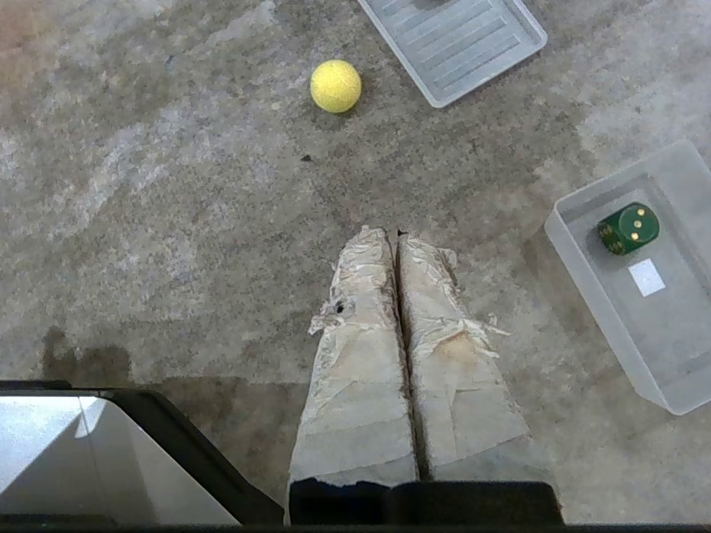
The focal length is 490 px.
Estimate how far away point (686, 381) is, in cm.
57.9
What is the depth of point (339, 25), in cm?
68.8
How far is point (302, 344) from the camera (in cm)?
63.1
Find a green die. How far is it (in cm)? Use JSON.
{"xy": [628, 230], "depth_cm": 57.0}
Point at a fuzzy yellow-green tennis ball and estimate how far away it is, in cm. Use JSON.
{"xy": [336, 82], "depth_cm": 61.7}
